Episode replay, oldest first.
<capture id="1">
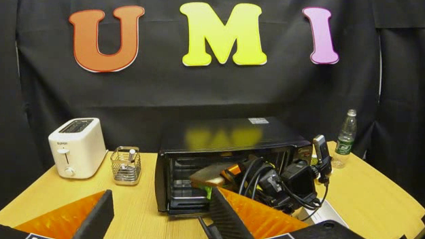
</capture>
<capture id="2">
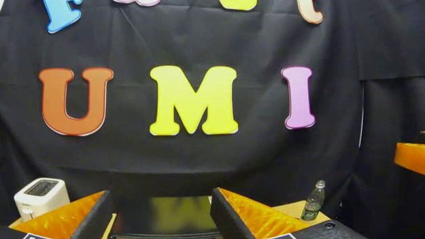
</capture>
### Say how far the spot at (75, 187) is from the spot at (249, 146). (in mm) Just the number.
723

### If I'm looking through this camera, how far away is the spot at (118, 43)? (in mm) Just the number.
743

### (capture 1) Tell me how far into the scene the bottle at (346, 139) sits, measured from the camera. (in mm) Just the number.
623

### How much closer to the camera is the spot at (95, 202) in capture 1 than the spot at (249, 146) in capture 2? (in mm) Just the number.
748

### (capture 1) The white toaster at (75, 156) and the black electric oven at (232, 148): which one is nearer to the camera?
black electric oven

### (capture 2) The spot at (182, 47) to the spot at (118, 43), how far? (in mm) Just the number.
262

